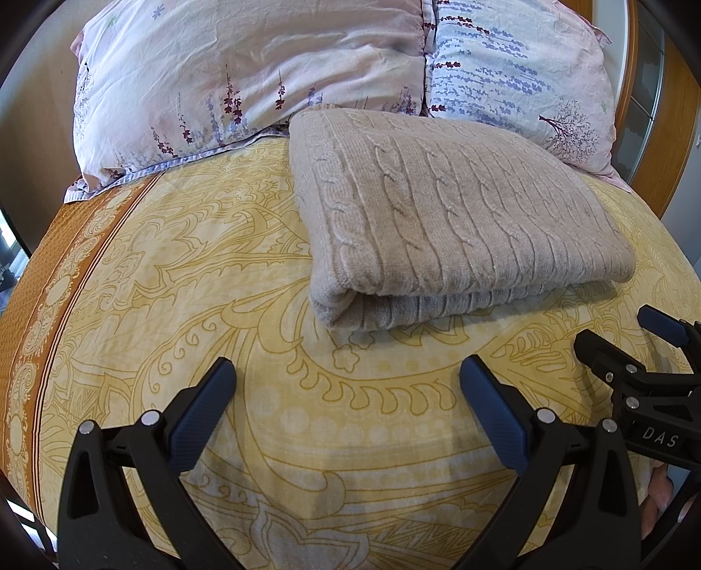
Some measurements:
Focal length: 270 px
Question: I want to know how far the surface at x=122, y=238 is from the camera.
(1) 0.18 meters
(2) 0.33 meters
Answer: 1

Question: Which sits in front relative to the camera, the surface at x=427, y=205 or the surface at x=243, y=275?
(1) the surface at x=243, y=275
(2) the surface at x=427, y=205
Answer: 2

Question: Can you measure the surface at x=122, y=238 to the surface at x=225, y=357?
(1) 0.18 meters
(2) 0.04 meters
(3) 0.06 meters
(4) 0.11 meters
Answer: 1

